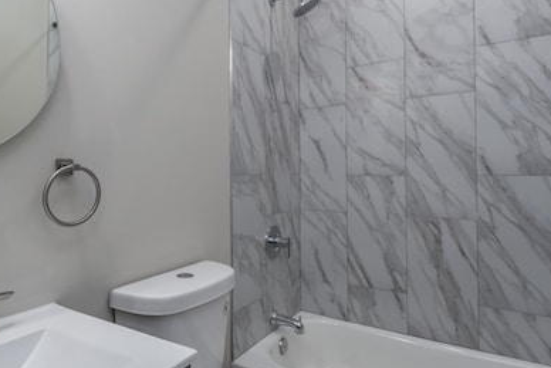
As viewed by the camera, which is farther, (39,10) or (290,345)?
(290,345)

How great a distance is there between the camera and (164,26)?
1.29 metres

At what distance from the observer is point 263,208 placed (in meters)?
1.92

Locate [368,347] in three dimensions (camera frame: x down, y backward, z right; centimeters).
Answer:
(83, -208, 46)

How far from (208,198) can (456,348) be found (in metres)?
1.37

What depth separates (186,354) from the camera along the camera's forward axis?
0.73 metres

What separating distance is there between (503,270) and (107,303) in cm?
169

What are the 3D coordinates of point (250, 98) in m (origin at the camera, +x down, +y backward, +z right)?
(-0.42, -1.81, -0.13)

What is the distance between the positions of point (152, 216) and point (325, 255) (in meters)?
1.23

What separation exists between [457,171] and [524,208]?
0.30m

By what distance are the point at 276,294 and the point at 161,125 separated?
1.15 metres

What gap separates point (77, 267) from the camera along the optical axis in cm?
101

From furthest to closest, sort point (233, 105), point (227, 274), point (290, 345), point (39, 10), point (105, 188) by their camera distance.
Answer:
point (290, 345) → point (233, 105) → point (227, 274) → point (105, 188) → point (39, 10)

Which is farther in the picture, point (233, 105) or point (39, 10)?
point (233, 105)

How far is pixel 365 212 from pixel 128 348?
1.59m

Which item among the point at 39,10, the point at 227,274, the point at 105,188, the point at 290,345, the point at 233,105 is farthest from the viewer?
the point at 290,345

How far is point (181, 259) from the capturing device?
1396 millimetres

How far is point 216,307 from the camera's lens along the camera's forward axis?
4.11 feet

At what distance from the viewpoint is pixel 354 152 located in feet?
7.01

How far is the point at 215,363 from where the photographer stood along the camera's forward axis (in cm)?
129

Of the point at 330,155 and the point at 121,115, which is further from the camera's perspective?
the point at 330,155

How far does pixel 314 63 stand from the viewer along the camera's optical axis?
222cm

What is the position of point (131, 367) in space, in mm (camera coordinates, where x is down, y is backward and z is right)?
(328, -675, -263)
